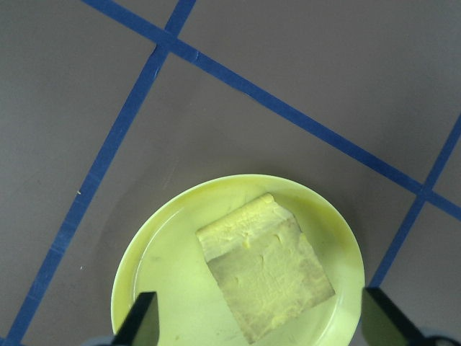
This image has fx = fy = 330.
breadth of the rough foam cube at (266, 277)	5.8 centimeters
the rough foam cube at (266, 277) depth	19.4 centimeters
